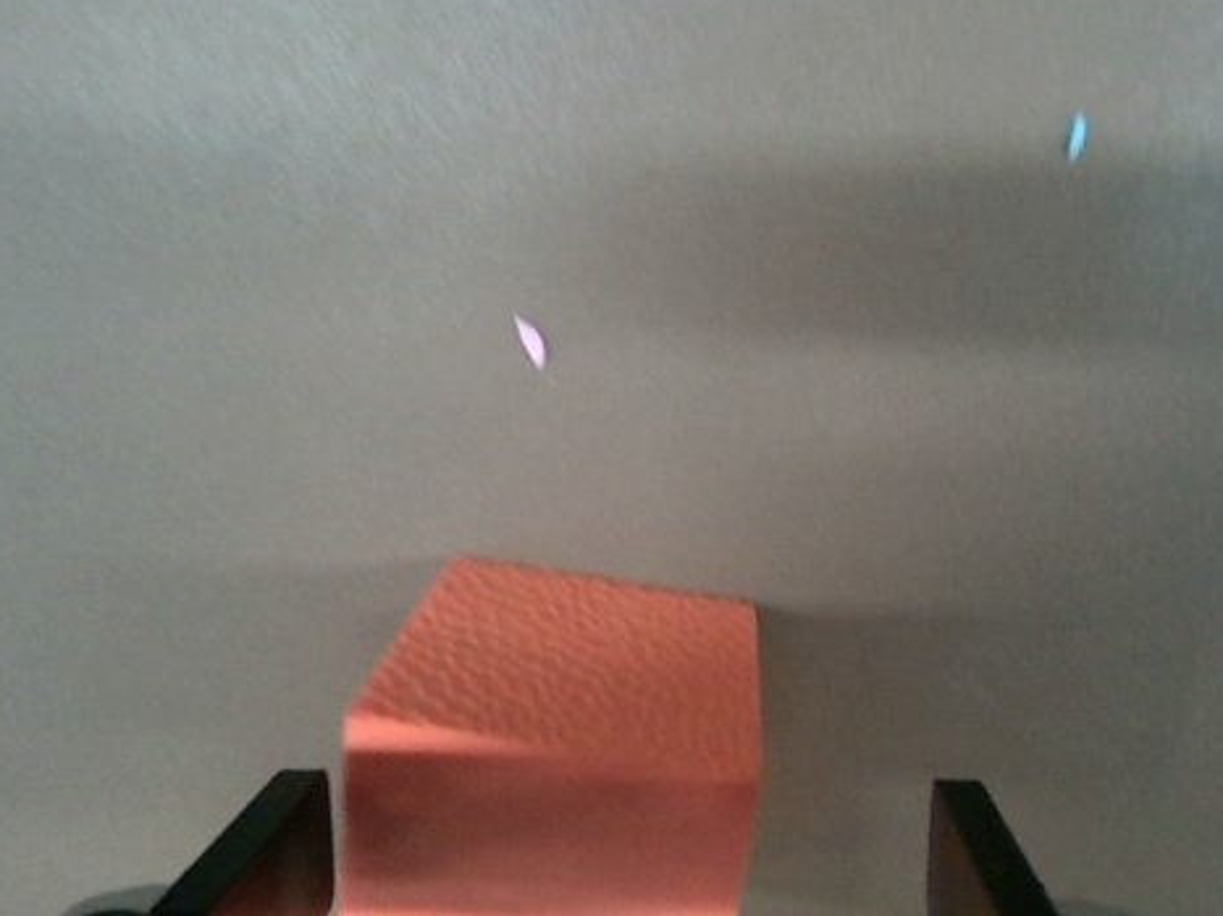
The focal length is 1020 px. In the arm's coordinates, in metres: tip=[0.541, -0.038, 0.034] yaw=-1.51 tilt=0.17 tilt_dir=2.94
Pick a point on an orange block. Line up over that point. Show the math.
Orange block: pixel (549, 830)
Going straight down, the gripper lands at: (631, 829)
Offset right in the picture: about -0.010 m
Offset up in the picture: about 0.012 m
Picture right, in the arm's axes = (cos(yaw), sin(yaw)) = (cos(-1.51), sin(-1.51)) = (0.061, -0.998)
Picture up, in the arm's axes = (-sin(yaw), cos(yaw)) = (0.998, 0.061)
Move = offset right * picture right + offset up * picture up = -0.010 * (0.061, -0.998) + 0.012 * (0.998, 0.061) = (0.011, 0.011) m
Target = tip + move = (0.541, -0.038) + (0.011, 0.011) = (0.552, -0.027) m
Length of the move = sqrt(0.011^2 + 0.011^2) = 0.016 m
Lined up before the move (within 0.02 m)? 0.016 < 0.02, so yes
